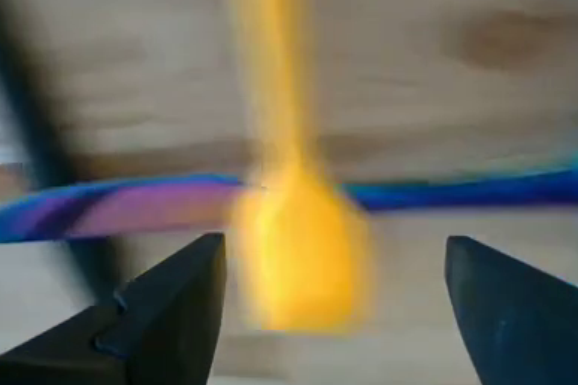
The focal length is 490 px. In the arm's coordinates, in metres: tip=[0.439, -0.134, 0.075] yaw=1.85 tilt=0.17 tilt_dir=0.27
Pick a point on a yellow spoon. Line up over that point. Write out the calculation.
Yellow spoon: at (293, 251)
Going straight down, the gripper lands at: (319, 140)
Error right in the picture ~ -0.009 m
Error up in the picture ~ -0.028 m
Picture right, in the arm's axes = (cos(yaw), sin(yaw)) = (cos(1.85), sin(1.85)) = (-0.276, 0.961)
Picture up, in the arm's axes = (-sin(yaw), cos(yaw)) = (-0.961, -0.276)
Move = error right * picture right + error up * picture up = -0.009 * (-0.276, 0.961) + (-0.028) * (-0.961, -0.276) = (0.029, -0.001) m
Goal = tip + move = (0.439, -0.134) + (0.029, -0.001) = (0.468, -0.135) m
Length of the move = sqrt(0.029**2 + (-0.001)**2) = 0.029 m
Lined up before moving (within 0.02 m)? 0.029 >= 0.02, so no
